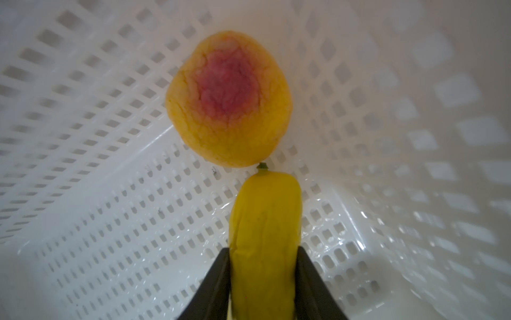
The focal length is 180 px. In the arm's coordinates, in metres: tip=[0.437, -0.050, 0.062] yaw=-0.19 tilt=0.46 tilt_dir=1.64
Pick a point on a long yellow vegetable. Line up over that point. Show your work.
Long yellow vegetable: at (265, 223)
Spot straight below the gripper: (260, 257)
Error right in the image ≈ 0.004 m
Error up in the image ≈ 0.023 m
Image right, in the arm's axes = (cos(yaw), sin(yaw)) = (cos(-0.19), sin(-0.19)) = (0.982, -0.189)
Image up, in the arm's axes = (-sin(yaw), cos(yaw)) = (0.189, 0.982)
Move = error right · image right + error up · image up = 0.004 · (0.982, -0.189) + 0.023 · (0.189, 0.982) = (0.008, 0.022) m
Goal = tip + move = (0.437, -0.050) + (0.008, 0.022) = (0.445, -0.028) m
Length of the move = √(0.008² + 0.022²) = 0.023 m
Lined up already (within 0.02 m)? 0.023 ≥ 0.02, so no
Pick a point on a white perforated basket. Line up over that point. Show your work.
White perforated basket: at (98, 131)
Spot straight below the gripper: (260, 257)
Error right in the image ≈ -0.104 m
Error up in the image ≈ 0.065 m
Image right, in the arm's axes = (cos(yaw), sin(yaw)) = (cos(-0.19), sin(-0.19)) = (0.982, -0.189)
Image up, in the arm's axes = (-sin(yaw), cos(yaw)) = (0.189, 0.982)
Move = error right · image right + error up · image up = -0.104 · (0.982, -0.189) + 0.065 · (0.189, 0.982) = (-0.090, 0.083) m
Goal = tip + move = (0.437, -0.050) + (-0.090, 0.083) = (0.347, 0.033) m
Length of the move = √((-0.090)² + 0.083²) = 0.122 m
Lined up already (within 0.02 m)? 0.122 ≥ 0.02, so no
